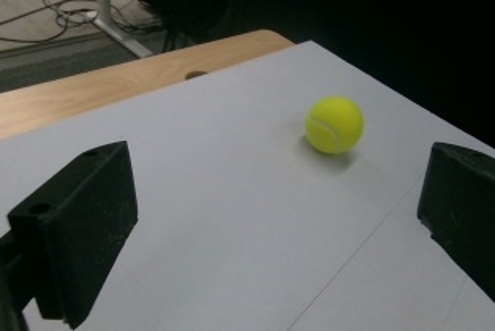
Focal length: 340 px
> Can the hand, opened 91 millimetres, get around the ball? Answer yes or no.
yes
> How far is the ball from me, looking through this camera?
About 372 millimetres from the camera.
